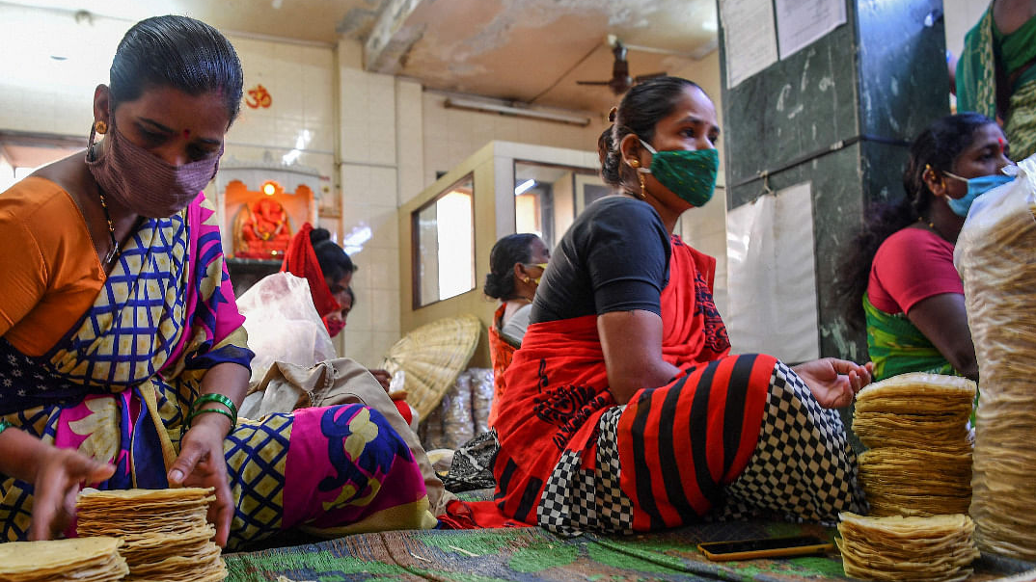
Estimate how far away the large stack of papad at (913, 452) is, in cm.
165.4
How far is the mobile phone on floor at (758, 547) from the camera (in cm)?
155.6
